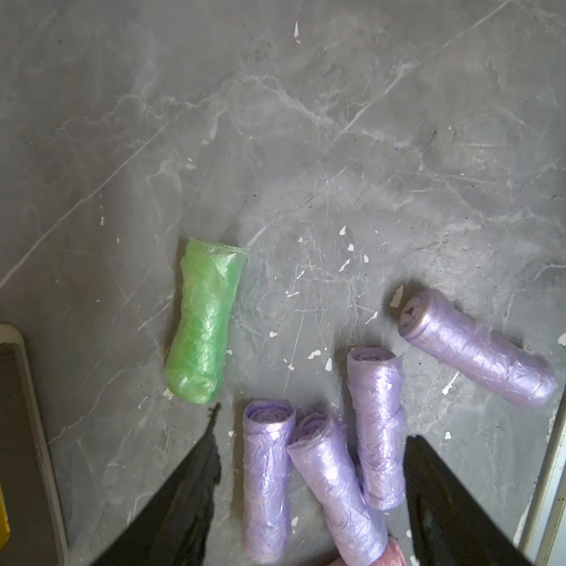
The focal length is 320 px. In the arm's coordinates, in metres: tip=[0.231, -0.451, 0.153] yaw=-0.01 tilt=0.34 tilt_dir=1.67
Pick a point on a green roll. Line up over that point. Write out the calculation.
Green roll: pixel (211, 262)
Where the gripper would land: (314, 321)
Gap right in the image ≈ -0.061 m
Gap up in the image ≈ 0.044 m
Image right, in the arm's axes = (cos(yaw), sin(yaw)) = (cos(-0.01), sin(-0.01)) = (1.000, -0.010)
Image up, in the arm's axes = (-sin(yaw), cos(yaw)) = (0.010, 1.000)
Move = gap right × image right + gap up × image up = -0.061 × (1.000, -0.010) + 0.044 × (0.010, 1.000) = (-0.061, 0.045) m
Target = tip + move = (0.231, -0.451) + (-0.061, 0.045) = (0.170, -0.406) m
Distance to move = √((-0.061)² + 0.045²) = 0.076 m
Lined up to begin with (within 0.02 m)? 0.076 ≥ 0.02, so no
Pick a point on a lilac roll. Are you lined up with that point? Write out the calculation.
Lilac roll: pixel (512, 372)
Where the gripper would land: (314, 321)
Gap right in the image ≈ 0.128 m
Gap up in the image ≈ -0.024 m
Image right, in the arm's axes = (cos(yaw), sin(yaw)) = (cos(-0.01), sin(-0.01)) = (1.000, -0.010)
Image up, in the arm's axes = (-sin(yaw), cos(yaw)) = (0.010, 1.000)
Move = gap right × image right + gap up × image up = 0.128 × (1.000, -0.010) + (-0.024) × (0.010, 1.000) = (0.128, -0.025) m
Target = tip + move = (0.231, -0.451) + (0.128, -0.025) = (0.359, -0.476) m
Distance to move = √(0.128² + (-0.025)²) = 0.130 m
Lined up (within 0.02 m)? 0.130 ≥ 0.02, so no
